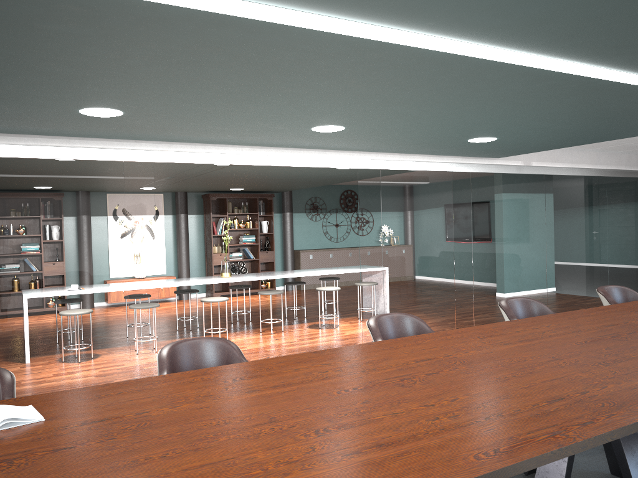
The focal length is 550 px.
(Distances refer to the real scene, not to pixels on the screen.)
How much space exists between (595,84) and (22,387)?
4.33 metres

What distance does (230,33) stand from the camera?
2.05 meters

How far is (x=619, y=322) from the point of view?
3.15 m

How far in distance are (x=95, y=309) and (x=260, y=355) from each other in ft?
6.18

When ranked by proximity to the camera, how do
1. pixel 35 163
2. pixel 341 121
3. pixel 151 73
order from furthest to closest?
1. pixel 35 163
2. pixel 341 121
3. pixel 151 73

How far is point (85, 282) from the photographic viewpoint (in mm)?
4312

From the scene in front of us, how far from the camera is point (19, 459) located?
1.48 meters

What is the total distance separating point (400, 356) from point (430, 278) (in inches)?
144

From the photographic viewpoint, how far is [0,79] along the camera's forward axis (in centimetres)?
258

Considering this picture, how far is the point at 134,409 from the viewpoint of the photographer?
187cm

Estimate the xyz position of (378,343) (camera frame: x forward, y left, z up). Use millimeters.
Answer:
(2792, -301, -527)

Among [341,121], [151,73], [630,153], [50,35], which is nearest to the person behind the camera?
[50,35]

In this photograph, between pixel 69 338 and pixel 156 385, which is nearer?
pixel 156 385

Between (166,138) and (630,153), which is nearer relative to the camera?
(166,138)

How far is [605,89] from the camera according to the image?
3130 mm

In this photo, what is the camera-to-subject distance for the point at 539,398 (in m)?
1.86

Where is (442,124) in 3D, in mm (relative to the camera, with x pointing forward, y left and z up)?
(4064, -910, 846)

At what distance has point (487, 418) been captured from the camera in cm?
168

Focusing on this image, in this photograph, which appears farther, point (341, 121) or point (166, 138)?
point (166, 138)

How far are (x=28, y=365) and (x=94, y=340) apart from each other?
48 cm

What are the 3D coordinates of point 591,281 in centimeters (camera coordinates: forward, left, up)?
(743, -367, -57)

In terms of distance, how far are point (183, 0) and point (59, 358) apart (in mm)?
3390

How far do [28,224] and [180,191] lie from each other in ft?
20.4
